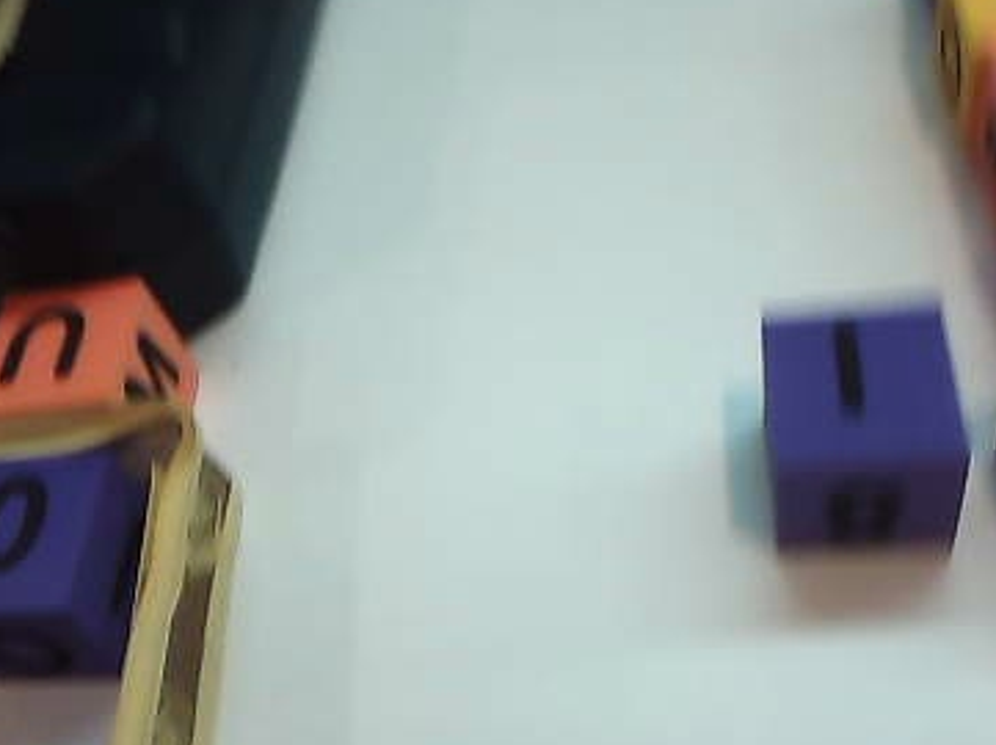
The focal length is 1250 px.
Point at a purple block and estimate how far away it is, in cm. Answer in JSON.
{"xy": [870, 459], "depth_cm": 33.4}
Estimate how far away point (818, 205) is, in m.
0.450
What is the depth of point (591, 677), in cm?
36.4
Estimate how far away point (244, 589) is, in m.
0.405
